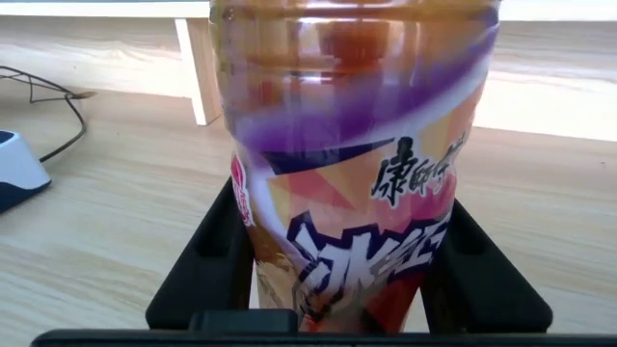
Operator: From the camera's point of view, which is nearer: the surface at column 486, row 38 or the surface at column 41, row 38?
Robot: The surface at column 486, row 38.
Operator: Which object has the greater depth, the surface at column 194, row 192 or the surface at column 460, row 106?
Robot: The surface at column 194, row 192.
Operator: Tell me the distance from the camera to the surface at column 40, row 252. Round it.
Robot: Roughly 28 cm.
Operator: What distance separates the surface at column 297, row 194 from the camera? Round it.
Robot: Roughly 7 cm.
Operator: Where along the depth axis is the surface at column 464, row 90, counting from the camera? Round it.
Robot: Roughly 6 cm.
Operator: Could you work out the distance between the surface at column 464, row 90 and the surface at column 40, row 252? Round it.
Robot: Roughly 35 cm.
Operator: What is the distance between the surface at column 41, row 38 and the surface at column 460, row 106, measured point to point? Round it.
Robot: Roughly 85 cm.
